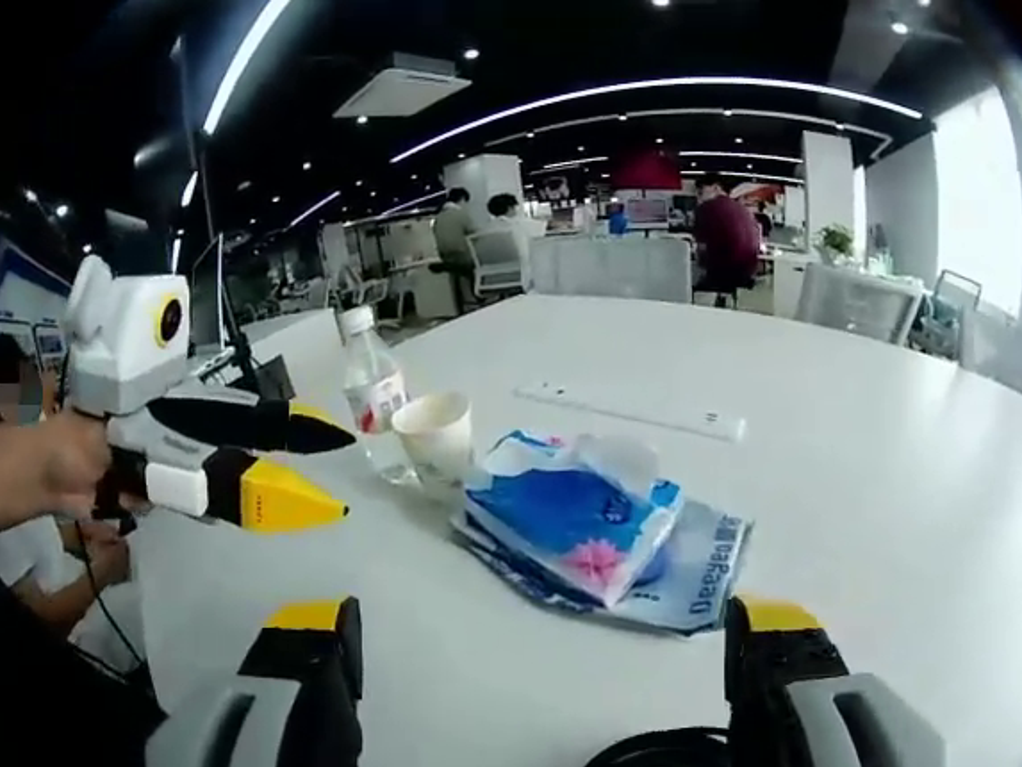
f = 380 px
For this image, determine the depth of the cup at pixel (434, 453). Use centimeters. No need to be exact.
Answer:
31 cm from the camera.
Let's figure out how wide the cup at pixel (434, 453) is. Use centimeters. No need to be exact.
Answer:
6 cm wide.
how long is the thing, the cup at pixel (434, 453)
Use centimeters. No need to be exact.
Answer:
I make the cup at pixel (434, 453) about 10 cm.
